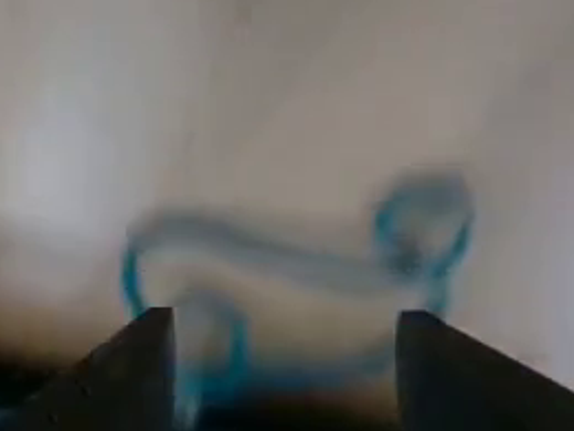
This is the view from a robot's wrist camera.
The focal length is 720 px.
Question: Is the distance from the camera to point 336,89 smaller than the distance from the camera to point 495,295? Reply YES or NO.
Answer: YES

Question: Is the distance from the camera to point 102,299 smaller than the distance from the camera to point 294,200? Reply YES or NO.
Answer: NO

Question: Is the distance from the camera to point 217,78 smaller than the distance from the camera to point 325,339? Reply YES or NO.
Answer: YES

